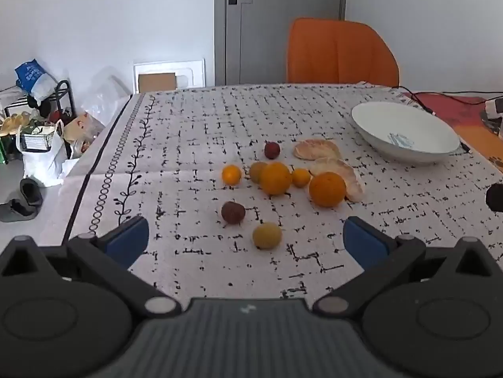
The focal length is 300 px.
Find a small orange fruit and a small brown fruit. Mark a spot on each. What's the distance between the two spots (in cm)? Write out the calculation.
Small orange fruit: at (326, 188), depth ≈ 32.3 cm
Small brown fruit: at (234, 212), depth ≈ 30.5 cm
Gap in the image plane ≈ 10.5 cm
Depth gap = 32.3 - 30.5 = 1.8 cm
Straight-line distance = √(gap in the image plane² + depth gap²) = √(10.5² + 1.8²) = 10.7 cm
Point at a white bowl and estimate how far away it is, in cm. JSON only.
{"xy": [401, 131], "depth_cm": 50.8}
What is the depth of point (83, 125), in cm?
166.3
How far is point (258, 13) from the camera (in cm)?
177.1
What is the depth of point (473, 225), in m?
0.291
